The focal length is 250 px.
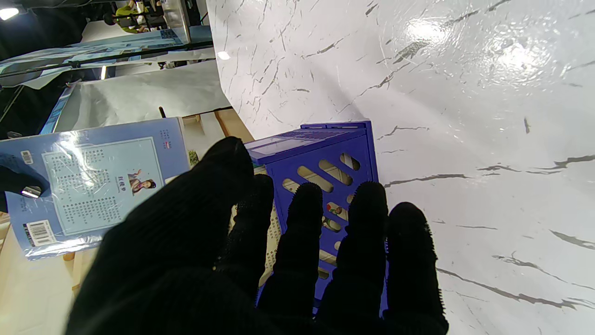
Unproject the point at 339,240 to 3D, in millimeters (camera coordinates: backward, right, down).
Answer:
(-276, 56, 70)

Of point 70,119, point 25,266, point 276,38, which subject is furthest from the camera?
point 70,119

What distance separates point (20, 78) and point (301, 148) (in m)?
1.815

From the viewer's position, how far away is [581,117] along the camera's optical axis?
12.3cm

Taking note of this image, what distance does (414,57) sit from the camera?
0.645 feet

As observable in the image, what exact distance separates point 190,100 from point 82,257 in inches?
81.00

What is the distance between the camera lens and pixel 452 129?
0.186 m

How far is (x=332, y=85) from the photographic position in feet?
1.010

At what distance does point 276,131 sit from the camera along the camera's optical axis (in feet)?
1.788

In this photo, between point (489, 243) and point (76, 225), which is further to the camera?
point (76, 225)

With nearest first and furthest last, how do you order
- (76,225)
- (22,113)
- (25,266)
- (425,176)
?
(425,176) → (76,225) → (25,266) → (22,113)

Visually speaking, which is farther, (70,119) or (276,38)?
(70,119)

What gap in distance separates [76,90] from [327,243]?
135.46 inches

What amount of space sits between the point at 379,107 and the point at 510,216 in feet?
0.447

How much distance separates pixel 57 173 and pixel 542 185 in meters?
0.446

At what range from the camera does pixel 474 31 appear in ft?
0.506

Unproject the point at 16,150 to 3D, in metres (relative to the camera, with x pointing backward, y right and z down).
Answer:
(-0.284, -0.309, -0.030)

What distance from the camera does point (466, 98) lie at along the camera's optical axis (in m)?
0.171

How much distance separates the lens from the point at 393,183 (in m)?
0.261

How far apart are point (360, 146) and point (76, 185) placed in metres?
0.335

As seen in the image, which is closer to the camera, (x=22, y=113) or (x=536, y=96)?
(x=536, y=96)

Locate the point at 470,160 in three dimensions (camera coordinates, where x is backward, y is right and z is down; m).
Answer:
(-0.181, 0.131, -0.011)

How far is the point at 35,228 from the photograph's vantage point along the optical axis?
301 millimetres
